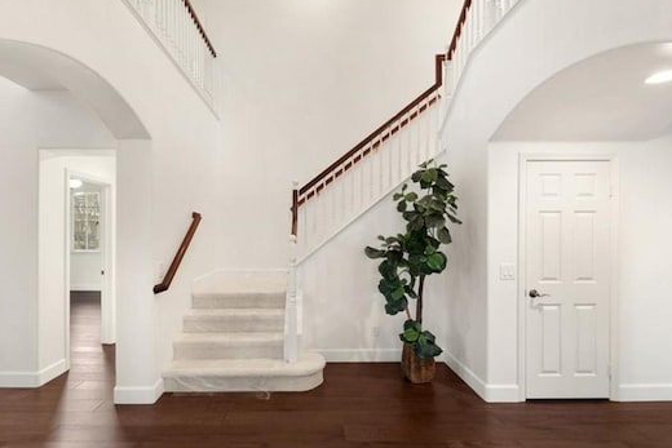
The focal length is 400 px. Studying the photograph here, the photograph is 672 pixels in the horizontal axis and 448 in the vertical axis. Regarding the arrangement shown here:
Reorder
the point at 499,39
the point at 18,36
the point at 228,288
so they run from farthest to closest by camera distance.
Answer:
the point at 228,288
the point at 499,39
the point at 18,36

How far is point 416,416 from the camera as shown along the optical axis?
3.20 metres

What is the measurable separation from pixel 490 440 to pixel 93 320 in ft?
21.1

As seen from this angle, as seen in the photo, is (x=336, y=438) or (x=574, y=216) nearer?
(x=336, y=438)

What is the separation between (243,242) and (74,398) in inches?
117

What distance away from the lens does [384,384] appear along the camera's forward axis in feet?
12.9

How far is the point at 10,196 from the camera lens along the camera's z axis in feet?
12.1

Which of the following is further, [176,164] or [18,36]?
[176,164]

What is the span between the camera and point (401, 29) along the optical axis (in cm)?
621

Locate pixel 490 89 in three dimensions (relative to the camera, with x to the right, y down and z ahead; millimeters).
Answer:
(1307, -1142, 3609)

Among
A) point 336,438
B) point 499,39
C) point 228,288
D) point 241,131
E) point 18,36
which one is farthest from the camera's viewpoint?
point 241,131

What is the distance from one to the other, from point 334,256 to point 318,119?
2369mm

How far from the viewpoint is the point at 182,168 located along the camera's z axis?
4.25m

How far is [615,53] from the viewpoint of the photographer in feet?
7.76

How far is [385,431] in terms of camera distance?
2915 millimetres

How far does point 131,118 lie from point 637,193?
4367mm

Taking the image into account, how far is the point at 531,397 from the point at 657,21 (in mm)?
2948

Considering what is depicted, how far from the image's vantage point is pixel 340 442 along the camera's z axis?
2.74 m

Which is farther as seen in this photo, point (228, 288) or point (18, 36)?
point (228, 288)

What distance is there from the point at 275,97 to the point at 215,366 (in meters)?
4.01

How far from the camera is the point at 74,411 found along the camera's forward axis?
3112 millimetres

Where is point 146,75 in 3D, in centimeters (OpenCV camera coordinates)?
(-160, -125, 336)

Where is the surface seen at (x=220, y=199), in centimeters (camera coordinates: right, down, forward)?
(-173, -36, 590)
